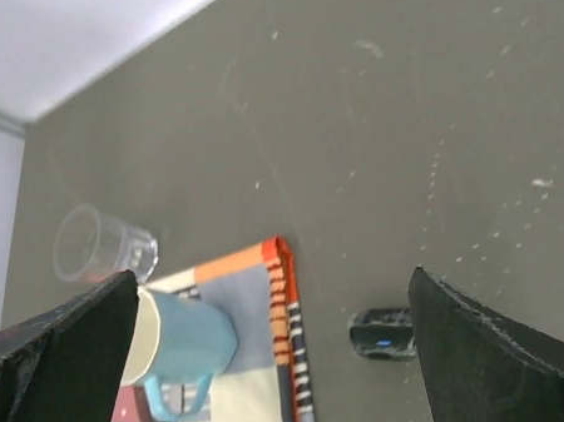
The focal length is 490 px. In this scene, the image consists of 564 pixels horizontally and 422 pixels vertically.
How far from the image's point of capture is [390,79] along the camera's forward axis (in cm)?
46.5

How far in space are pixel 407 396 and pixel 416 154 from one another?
19.9cm

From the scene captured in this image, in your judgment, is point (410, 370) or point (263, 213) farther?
point (263, 213)

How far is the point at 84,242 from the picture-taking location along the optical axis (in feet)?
1.885

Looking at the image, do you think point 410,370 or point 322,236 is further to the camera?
point 322,236

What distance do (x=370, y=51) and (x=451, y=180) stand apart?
16.8 centimetres

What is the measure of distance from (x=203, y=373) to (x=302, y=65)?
1.095 ft

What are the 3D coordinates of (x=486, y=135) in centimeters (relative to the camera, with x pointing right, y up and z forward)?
(16.5, 6.1, 39.4)

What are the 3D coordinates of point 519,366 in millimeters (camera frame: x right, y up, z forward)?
(40, -26, 82)

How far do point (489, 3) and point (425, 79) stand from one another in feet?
0.273

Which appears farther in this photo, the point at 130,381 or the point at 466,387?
the point at 130,381

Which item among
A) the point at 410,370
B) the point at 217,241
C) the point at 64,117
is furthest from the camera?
the point at 64,117

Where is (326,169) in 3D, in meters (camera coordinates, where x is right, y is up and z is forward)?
(0.043, 0.040, 0.478)

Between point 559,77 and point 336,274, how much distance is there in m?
0.238

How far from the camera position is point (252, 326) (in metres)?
0.468

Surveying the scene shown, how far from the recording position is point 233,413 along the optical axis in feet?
1.494

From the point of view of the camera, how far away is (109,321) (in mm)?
125

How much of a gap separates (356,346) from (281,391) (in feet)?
0.279

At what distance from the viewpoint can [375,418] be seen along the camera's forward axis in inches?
14.96

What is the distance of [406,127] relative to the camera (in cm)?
44.0

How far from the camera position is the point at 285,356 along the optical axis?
428mm

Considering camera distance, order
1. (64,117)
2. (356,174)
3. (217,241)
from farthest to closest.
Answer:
(64,117) → (217,241) → (356,174)

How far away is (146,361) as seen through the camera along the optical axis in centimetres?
42.6
